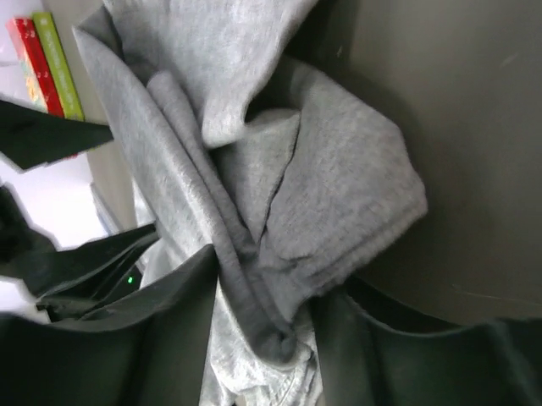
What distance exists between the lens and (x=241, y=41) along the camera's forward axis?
119 millimetres

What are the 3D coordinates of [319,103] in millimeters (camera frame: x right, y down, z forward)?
(15, -31, 102)

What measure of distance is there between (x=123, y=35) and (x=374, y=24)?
157 mm

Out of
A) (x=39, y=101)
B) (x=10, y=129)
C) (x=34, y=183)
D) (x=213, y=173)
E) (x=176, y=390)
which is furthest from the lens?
(x=34, y=183)

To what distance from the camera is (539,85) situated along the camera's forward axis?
0.217 ft

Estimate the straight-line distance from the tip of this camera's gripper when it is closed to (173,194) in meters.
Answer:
0.050

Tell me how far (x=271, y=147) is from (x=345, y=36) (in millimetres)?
40

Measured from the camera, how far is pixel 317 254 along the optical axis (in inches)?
3.84

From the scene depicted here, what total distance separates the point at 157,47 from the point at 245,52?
81 mm

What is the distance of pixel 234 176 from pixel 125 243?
11.5cm

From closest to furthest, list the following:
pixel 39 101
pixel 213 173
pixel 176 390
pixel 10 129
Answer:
pixel 176 390
pixel 213 173
pixel 10 129
pixel 39 101

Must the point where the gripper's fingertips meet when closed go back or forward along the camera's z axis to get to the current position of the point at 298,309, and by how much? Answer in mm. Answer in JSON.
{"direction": "back", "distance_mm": 32}

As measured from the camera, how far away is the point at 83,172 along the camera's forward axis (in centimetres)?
72.5

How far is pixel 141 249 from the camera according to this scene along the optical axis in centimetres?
23.3

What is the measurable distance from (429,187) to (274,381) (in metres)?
0.129

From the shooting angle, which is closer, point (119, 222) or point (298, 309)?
point (298, 309)

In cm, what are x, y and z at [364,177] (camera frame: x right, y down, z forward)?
(2.5, -0.8, 9.0)

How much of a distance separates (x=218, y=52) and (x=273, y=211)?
0.070 metres

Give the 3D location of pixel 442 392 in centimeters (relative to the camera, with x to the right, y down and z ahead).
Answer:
(2.3, 2.5, 4.4)

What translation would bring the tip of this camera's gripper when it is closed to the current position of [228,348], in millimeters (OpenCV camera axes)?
(-19, 54, 24)

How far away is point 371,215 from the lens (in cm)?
8.9

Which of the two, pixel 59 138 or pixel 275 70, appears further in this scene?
pixel 59 138

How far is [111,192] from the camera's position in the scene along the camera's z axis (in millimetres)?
536

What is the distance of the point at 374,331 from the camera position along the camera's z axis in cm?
6.1

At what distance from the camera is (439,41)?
0.256 ft

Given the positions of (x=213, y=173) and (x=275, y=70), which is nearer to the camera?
(x=275, y=70)

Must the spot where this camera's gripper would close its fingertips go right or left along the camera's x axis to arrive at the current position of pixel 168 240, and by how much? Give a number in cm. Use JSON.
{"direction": "left", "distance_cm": 5.6}
